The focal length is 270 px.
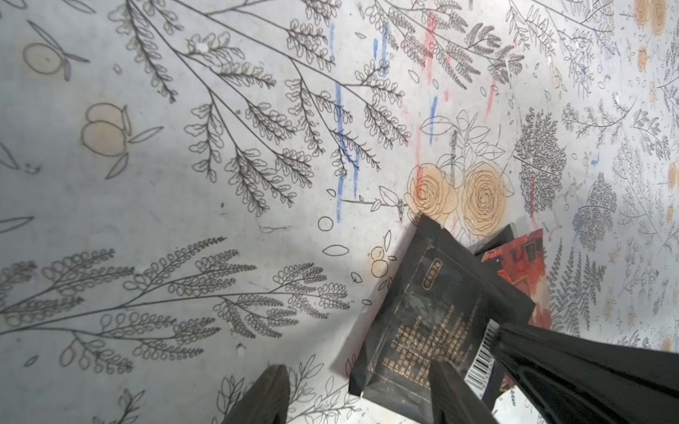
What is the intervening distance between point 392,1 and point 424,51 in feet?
0.078

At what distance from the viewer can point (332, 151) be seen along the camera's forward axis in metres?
0.109

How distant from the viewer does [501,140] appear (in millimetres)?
153

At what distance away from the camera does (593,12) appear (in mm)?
192

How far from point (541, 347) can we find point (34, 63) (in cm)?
18.8

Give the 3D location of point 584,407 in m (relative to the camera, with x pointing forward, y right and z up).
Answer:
(0.104, 0.100, -0.075)

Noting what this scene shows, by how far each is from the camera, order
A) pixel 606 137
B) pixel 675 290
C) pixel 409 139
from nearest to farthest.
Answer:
1. pixel 409 139
2. pixel 606 137
3. pixel 675 290

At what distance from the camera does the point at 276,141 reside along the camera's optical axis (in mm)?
100

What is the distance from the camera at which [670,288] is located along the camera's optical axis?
1.002 feet

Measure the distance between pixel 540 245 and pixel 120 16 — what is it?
0.682ft

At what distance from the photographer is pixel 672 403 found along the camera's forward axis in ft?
0.274

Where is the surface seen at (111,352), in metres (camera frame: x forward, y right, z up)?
(0.082, -0.066, -0.038)

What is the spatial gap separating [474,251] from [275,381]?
118 millimetres

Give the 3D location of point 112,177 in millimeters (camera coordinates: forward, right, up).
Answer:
(81, -63, 9)

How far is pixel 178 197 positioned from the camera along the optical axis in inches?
3.46

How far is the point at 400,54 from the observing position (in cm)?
12.1

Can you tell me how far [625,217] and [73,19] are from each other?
0.370 meters

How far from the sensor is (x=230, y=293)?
0.312ft

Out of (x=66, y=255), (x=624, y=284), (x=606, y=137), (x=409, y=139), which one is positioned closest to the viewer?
(x=66, y=255)

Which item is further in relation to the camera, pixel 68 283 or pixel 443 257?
pixel 443 257

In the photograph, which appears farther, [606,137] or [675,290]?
[675,290]

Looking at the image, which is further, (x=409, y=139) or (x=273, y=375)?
(x=409, y=139)

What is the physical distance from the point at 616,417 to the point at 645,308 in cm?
29.4
